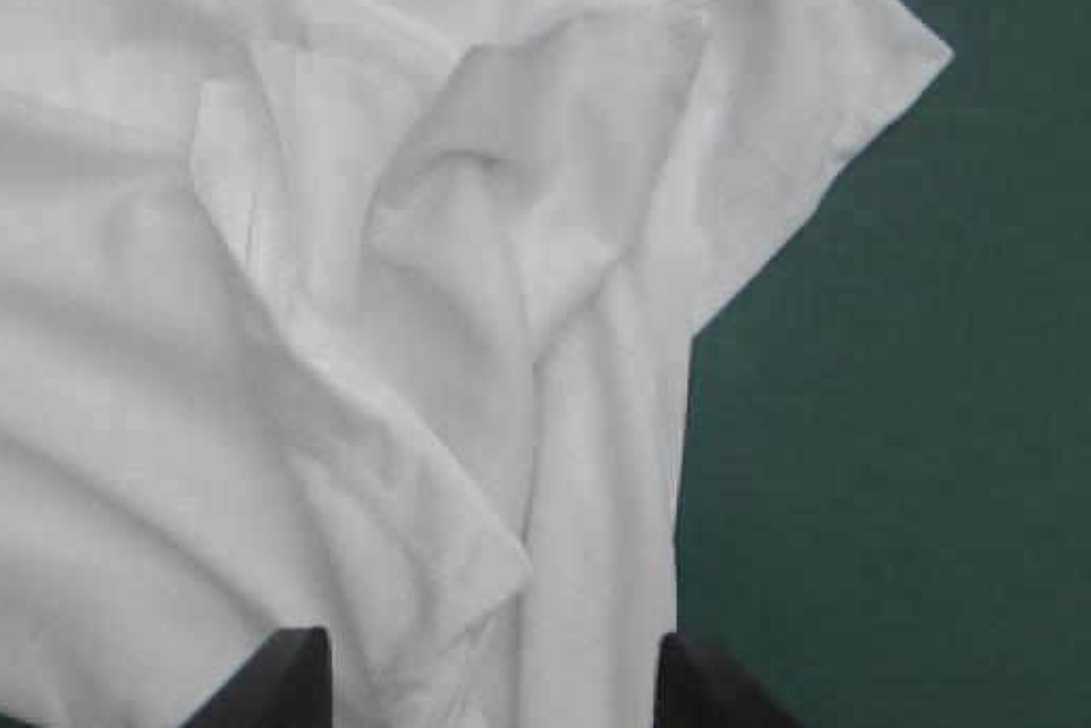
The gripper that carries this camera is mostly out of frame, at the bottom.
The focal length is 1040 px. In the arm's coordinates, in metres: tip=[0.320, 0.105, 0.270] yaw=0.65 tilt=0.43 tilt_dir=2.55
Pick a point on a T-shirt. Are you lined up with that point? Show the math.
T-shirt: at (440, 394)
Where the gripper would land: (571, 574)
Error right in the image ~ -0.040 m
Error up in the image ~ 0.052 m
Image right, in the arm's axes = (cos(yaw), sin(yaw)) = (cos(0.65), sin(0.65)) = (0.796, 0.605)
Image up, in the arm's axes = (-sin(yaw), cos(yaw)) = (-0.605, 0.796)
Move = error right * image right + error up * image up = -0.040 * (0.796, 0.605) + 0.052 * (-0.605, 0.796) = (-0.063, 0.017) m
Target = tip + move = (0.320, 0.105) + (-0.063, 0.017) = (0.257, 0.122) m
Length of the move = sqrt((-0.063)**2 + 0.017**2) = 0.065 m
Lined up (within 0.02 m)? 0.065 >= 0.02, so no
